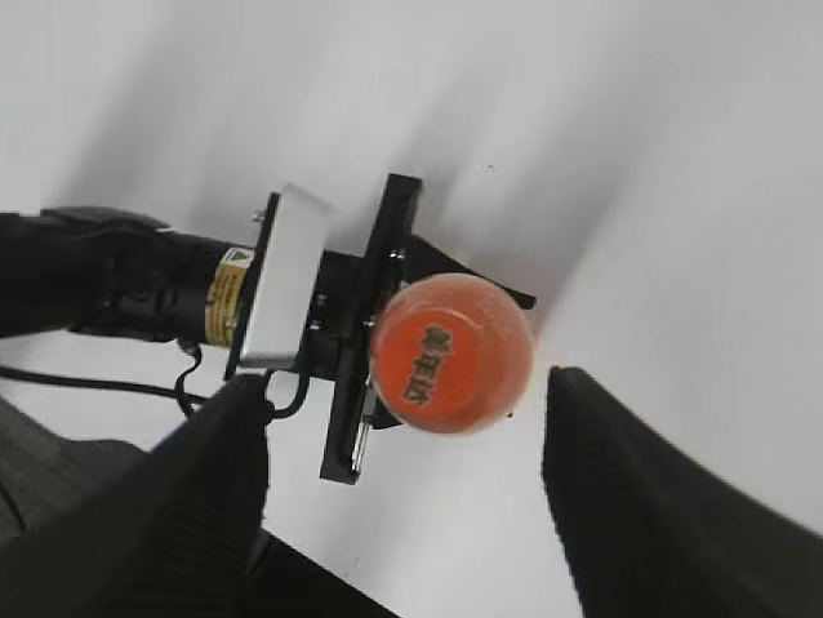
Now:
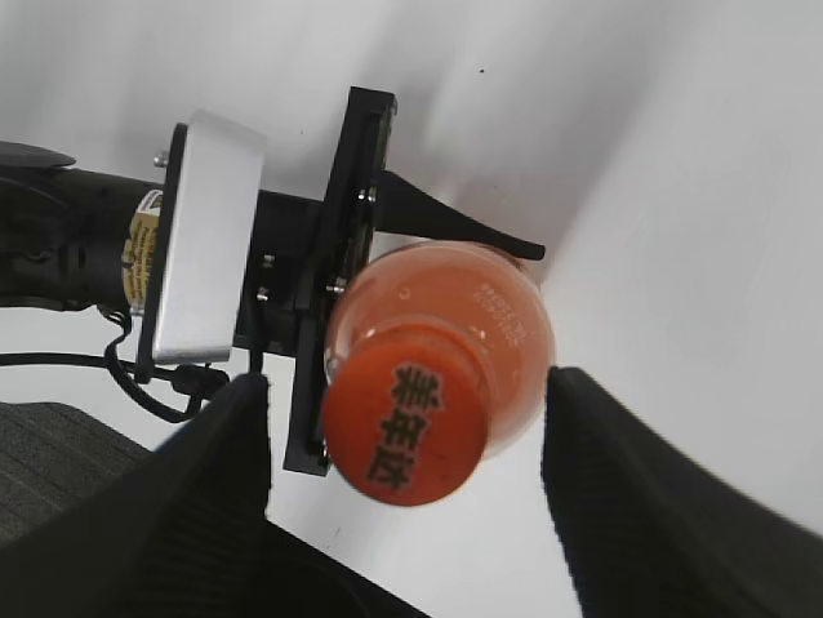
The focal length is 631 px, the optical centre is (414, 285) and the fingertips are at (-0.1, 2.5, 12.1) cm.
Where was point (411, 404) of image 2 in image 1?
[433, 349]
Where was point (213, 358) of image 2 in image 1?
[282, 362]
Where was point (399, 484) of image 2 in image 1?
[422, 401]
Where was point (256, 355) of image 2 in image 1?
[303, 379]
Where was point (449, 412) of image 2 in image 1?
[457, 354]
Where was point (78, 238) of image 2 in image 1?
[174, 281]
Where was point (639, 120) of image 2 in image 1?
[620, 203]
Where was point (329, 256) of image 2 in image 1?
[367, 300]
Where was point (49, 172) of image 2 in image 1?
[157, 230]
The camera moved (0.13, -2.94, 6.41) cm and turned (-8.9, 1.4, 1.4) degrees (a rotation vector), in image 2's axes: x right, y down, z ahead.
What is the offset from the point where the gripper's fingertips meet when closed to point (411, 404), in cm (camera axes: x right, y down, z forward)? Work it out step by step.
Match in image 1: (433, 349)
Lens distortion: small
Without the rotation = (433, 349) rotated by (8.9, -1.4, -1.4) degrees = (418, 250)
Shift in y = 250 - 404 = -154 px
Pixels from centre = 250 - 285 = -35 px
Depth = (focal length × move down - pixels from centre × move ahead) / shift = (631 × (-2.94) - (-35) × 6.41) / (-154) = (-1855.14 - (-224.35)) / (-154) = -1630.79 / (-154) = 10.6 cm
Right of the camera = (x - centre x) × depth / focal length = (411 - 414) × 10.6 / 631 = -0.1 cm
Down from the camera = (y - centre y) × depth / focal length = (404 - 285) × 10.6 / 631 = 2.0 cm
From the fingertips = (right, down, depth) - fingertips = (-0.1, 2.0, 10.6) - (-0.1, 2.5, 12.1) = (0.0, -0.5, -1.5) cm
Between the fingers? maybe
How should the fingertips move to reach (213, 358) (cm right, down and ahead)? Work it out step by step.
Match in image 1: (282, 362)
Lens distortion: small
Without the rotation = (282, 362) rotated by (8.9, -1.4, -1.4) degrees = (268, 267)
Shift in y = 267 - 358 = -91 px
Pixels from centre = 267 - 285 = -18 px
Depth = (focal length × move down - pixels from centre × move ahead) / shift = (631 × (-2.94) - (-18) × 6.41) / (-91) = (-1855.14 - (-115.38)) / (-91) = -1739.76 / (-91) = 19.1 cm
Right of the camera = (x - centre x) × depth / focal length = (213 - 414) × 19.1 / 631 = -6.1 cm
Down from the camera = (y - centre y) × depth / focal length = (358 - 285) × 19.1 / 631 = 2.2 cm
From the fingertips = (right, down, depth) - fingertips = (-6.1, 2.2, 19.1) - (-0.1, 2.5, 12.1) = (-6.0, -0.3, 7.0) cm
Between the fingers? no
